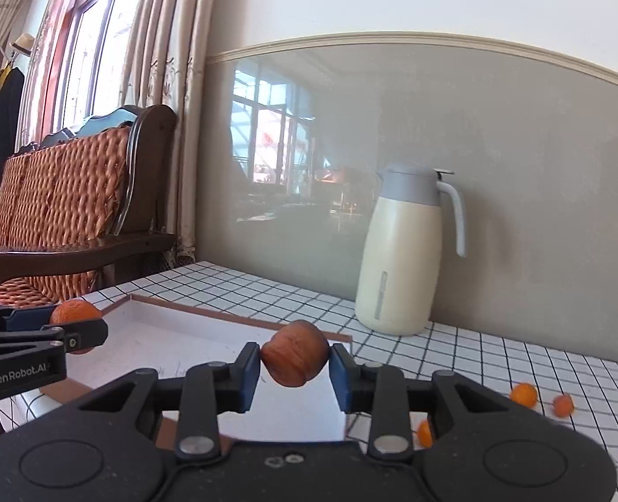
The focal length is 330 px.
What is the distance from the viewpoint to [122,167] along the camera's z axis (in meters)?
0.710

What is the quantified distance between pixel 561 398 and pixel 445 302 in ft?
1.055

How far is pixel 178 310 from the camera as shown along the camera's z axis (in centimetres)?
43.8

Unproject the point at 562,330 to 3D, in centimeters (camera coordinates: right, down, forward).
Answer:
(50.3, 14.4, 49.7)

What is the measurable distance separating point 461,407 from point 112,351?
42.9 cm

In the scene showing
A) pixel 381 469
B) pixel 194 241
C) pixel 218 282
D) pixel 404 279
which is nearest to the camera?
pixel 381 469

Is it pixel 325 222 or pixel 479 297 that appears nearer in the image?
pixel 479 297

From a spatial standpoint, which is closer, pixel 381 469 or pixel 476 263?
pixel 381 469

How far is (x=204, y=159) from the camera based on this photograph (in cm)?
83.1

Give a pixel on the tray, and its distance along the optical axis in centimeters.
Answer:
(161,339), 41.7 centimeters

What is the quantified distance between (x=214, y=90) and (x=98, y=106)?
0.943 metres

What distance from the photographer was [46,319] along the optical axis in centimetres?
17.9

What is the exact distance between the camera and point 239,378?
9.4cm

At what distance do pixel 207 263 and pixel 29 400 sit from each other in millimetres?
590

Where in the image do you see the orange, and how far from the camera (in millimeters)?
(74, 311), 181 millimeters

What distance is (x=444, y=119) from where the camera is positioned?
56.3 cm

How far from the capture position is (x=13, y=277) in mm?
414

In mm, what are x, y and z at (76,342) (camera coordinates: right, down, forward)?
(-143, 54, 161)

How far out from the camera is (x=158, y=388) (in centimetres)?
8.1
